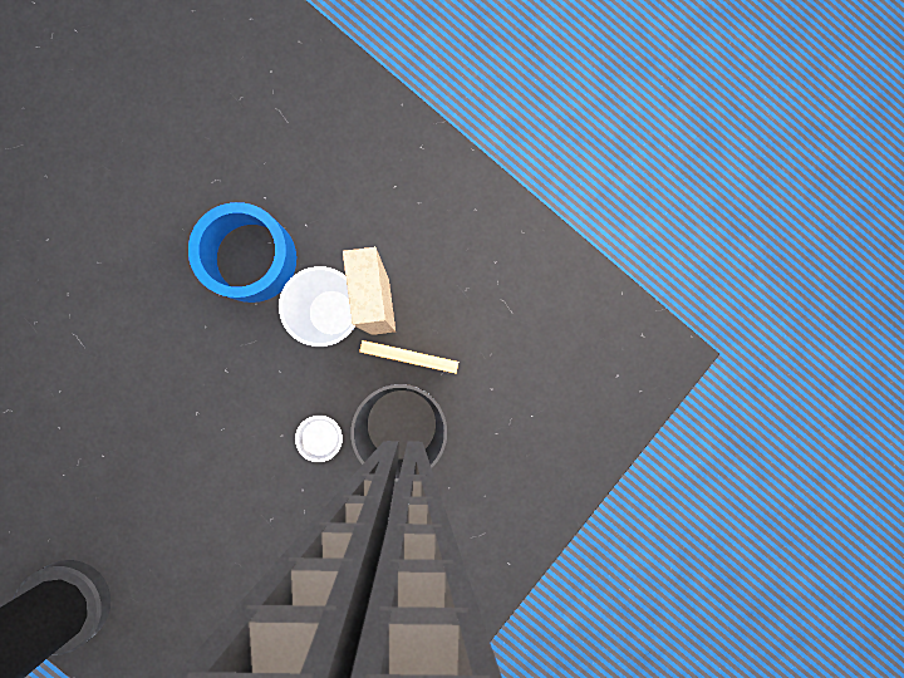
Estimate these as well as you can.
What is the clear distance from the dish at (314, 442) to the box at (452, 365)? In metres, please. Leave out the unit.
0.08

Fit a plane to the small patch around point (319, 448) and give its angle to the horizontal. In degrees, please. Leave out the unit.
3

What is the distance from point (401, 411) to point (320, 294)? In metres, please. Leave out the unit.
0.16

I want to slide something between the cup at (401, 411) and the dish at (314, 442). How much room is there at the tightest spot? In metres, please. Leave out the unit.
0.02

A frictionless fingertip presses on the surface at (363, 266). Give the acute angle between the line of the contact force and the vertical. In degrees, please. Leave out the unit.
0

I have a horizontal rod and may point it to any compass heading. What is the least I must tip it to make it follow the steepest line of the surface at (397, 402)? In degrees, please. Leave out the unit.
0

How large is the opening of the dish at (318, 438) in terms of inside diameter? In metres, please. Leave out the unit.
0.04

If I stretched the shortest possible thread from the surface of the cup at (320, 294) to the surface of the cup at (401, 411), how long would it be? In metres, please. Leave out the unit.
0.06

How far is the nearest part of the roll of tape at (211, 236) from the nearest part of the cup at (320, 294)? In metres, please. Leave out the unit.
0.02

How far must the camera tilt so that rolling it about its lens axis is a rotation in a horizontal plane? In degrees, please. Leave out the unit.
4

